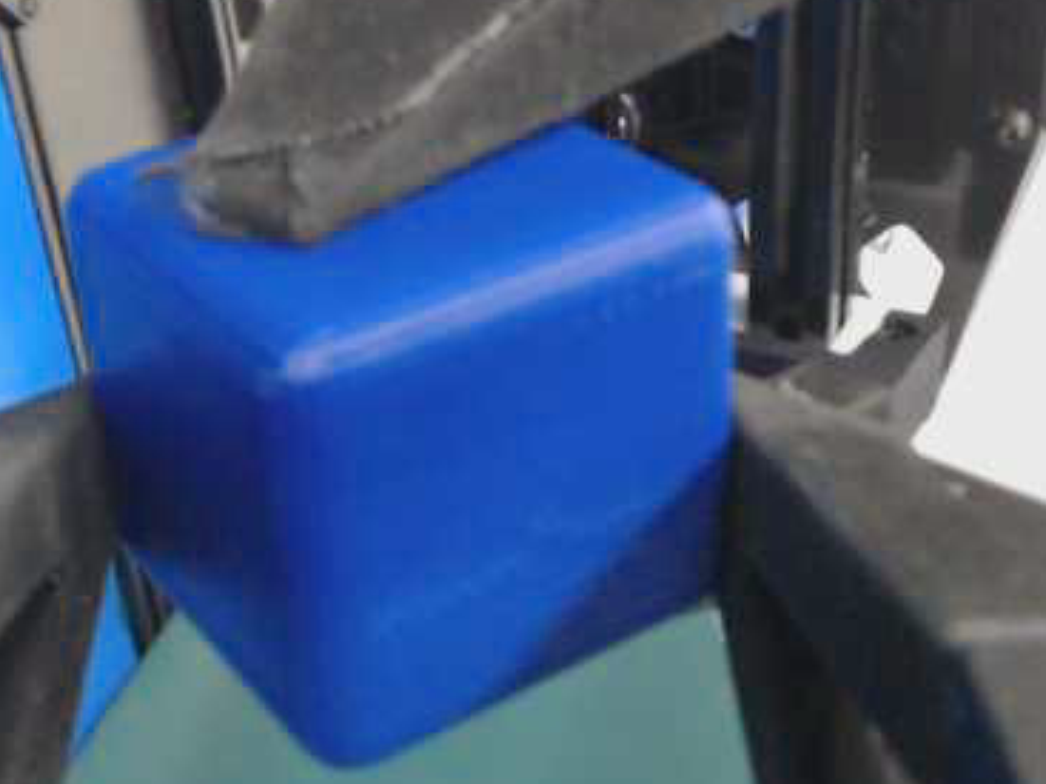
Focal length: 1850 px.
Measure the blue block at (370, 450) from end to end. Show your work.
Actual span: about 4.8 cm
Edges: (120, 465), (729, 430)
Span in pixels = sqrt((729 - 120)^2 + (465 - 430)^2) = 610 px
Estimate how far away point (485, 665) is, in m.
0.138
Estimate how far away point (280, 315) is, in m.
0.125
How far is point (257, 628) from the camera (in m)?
0.136
